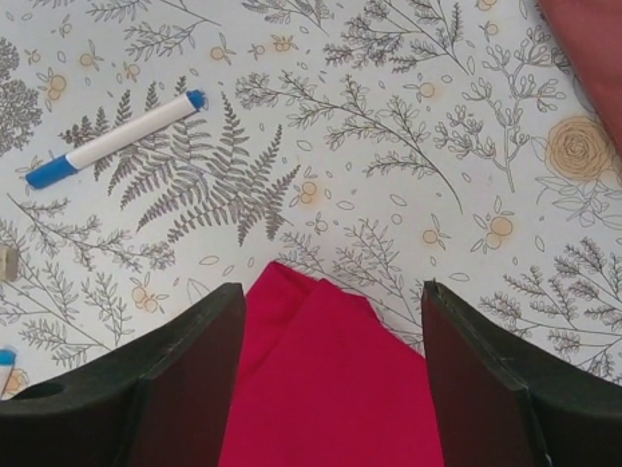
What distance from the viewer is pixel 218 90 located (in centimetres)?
33.5

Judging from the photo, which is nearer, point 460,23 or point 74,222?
point 460,23

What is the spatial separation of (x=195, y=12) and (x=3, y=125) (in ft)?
0.484

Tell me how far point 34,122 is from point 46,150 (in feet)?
0.069

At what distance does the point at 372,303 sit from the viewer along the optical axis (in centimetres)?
31.3

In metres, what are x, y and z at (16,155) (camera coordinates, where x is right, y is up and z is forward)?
(-0.192, 0.051, 0.350)

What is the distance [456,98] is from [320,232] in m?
0.116

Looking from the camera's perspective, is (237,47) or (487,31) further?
(237,47)

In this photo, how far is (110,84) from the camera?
34.5cm

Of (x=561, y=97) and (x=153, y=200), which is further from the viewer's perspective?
(x=153, y=200)

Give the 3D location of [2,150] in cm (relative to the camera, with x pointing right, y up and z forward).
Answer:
(-20.3, 5.5, 35.2)

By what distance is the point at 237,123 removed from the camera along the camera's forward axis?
331 millimetres

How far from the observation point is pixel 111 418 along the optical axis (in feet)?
0.213

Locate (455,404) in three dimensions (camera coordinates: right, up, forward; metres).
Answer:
(0.030, -0.035, 0.106)

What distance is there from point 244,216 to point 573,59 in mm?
214

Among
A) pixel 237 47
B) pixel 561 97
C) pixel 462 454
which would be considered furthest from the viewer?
pixel 237 47

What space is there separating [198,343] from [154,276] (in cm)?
24.2

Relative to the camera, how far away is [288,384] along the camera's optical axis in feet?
0.971

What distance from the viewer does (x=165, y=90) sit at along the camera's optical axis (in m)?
0.339

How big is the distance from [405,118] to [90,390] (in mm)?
274

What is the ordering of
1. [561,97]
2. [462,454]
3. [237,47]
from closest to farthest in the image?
1. [462,454]
2. [561,97]
3. [237,47]

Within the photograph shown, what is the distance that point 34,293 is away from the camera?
34.2 cm

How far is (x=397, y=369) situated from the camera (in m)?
0.292
